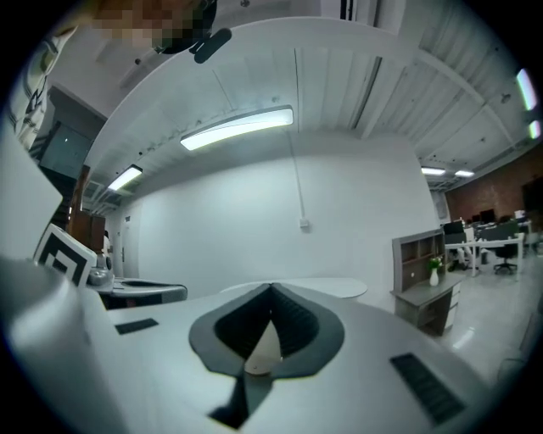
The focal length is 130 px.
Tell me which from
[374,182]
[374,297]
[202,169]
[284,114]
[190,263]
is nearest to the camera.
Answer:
[284,114]

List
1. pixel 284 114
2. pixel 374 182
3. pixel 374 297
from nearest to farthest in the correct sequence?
pixel 284 114 < pixel 374 297 < pixel 374 182

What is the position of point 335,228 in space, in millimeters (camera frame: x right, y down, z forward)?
(656, 99, 1250)

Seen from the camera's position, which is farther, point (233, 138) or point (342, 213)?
point (233, 138)

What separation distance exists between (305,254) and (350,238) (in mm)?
513

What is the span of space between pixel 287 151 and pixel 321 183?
23.54 inches

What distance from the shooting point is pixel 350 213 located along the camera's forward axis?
4.077 feet

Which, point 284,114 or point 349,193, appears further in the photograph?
point 349,193

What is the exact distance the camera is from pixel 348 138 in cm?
137.8

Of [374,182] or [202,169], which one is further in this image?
[202,169]

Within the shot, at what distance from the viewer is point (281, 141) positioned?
1.522 meters

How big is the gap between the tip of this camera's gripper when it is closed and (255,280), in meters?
1.356

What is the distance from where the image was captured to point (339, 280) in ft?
3.313

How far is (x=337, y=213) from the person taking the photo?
1.269 metres

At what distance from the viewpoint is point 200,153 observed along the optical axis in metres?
1.693

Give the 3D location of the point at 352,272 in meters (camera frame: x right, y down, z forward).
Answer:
(0.831, 0.557, 1.146)

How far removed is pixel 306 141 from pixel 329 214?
3.167 ft

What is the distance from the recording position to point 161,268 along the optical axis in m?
1.540

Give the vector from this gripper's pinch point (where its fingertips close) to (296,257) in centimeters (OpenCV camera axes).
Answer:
(25.5, 34.3, 116.9)

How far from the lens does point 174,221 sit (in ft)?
5.310

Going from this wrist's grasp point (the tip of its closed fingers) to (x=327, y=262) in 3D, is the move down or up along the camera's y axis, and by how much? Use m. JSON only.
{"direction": "down", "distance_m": 0.391}

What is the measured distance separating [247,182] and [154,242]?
1825mm

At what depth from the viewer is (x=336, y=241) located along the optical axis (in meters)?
1.229

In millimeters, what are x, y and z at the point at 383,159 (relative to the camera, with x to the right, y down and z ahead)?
(1437, -766, 1252)

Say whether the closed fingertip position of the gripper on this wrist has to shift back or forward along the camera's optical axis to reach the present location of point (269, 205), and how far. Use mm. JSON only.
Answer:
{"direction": "forward", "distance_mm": 1301}

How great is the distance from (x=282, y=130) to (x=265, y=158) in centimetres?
46.3

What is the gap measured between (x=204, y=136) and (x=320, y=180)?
1300 mm
